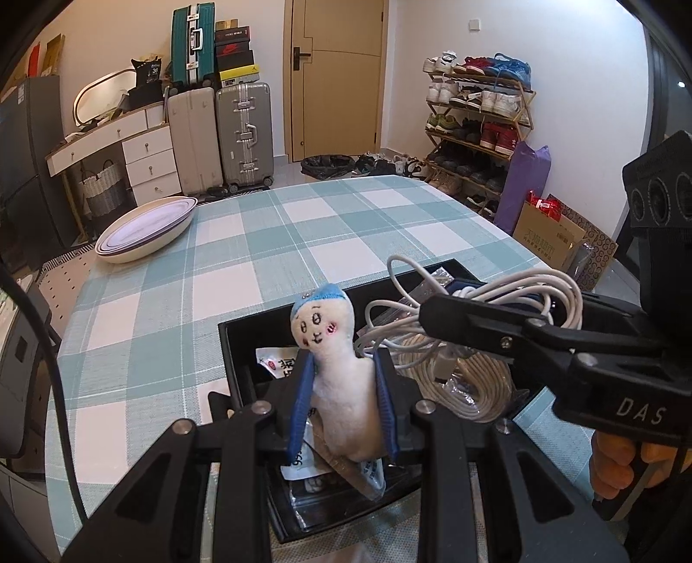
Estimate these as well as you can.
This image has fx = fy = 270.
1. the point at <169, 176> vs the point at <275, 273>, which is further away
point at <169, 176>
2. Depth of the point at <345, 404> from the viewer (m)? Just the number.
0.11
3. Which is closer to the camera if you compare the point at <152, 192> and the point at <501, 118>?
point at <501, 118>
